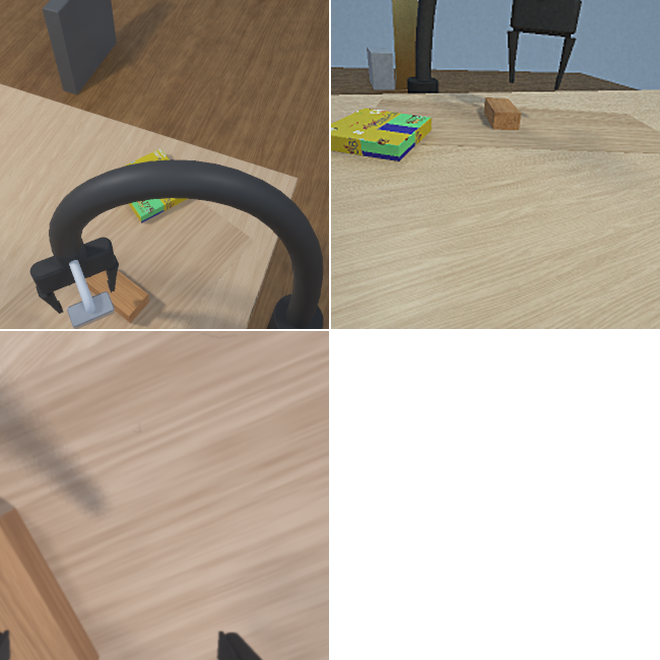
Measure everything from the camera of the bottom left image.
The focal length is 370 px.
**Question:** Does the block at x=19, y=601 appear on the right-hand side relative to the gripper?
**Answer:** no

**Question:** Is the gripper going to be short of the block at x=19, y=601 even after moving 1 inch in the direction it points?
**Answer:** yes

